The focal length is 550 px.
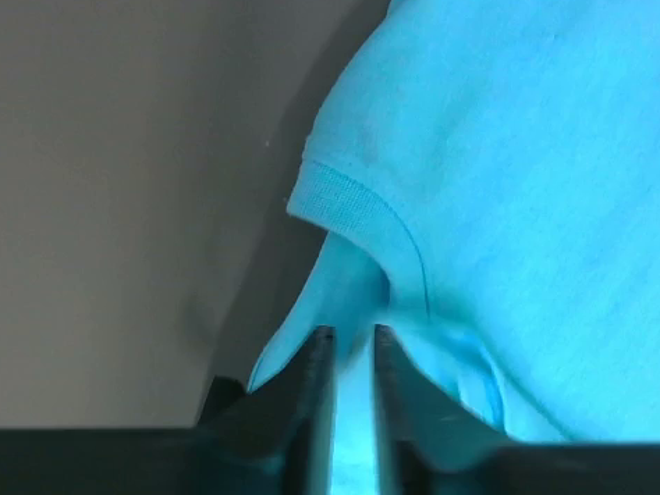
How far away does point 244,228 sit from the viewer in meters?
0.184

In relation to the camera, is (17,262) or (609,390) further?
(609,390)

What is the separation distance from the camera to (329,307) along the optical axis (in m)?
0.167

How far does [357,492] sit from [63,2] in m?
0.197

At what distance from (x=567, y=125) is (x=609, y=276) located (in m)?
0.059

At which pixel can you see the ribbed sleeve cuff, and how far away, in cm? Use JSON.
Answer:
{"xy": [341, 199], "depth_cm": 15.6}

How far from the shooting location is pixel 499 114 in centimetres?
17.6

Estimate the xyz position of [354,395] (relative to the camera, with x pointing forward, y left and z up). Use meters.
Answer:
(0.189, -0.009, -0.052)

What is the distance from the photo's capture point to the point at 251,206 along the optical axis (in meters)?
0.182

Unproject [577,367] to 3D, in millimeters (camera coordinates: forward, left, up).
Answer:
(206, -96, -47)

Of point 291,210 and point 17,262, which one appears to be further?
point 17,262

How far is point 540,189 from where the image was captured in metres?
0.185

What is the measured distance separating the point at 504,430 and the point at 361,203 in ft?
0.346

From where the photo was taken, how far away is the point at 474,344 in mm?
195

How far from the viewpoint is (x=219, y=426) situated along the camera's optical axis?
0.080m

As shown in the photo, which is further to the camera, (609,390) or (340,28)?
(609,390)

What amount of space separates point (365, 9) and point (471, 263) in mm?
91

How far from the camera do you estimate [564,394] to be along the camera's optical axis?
0.208m
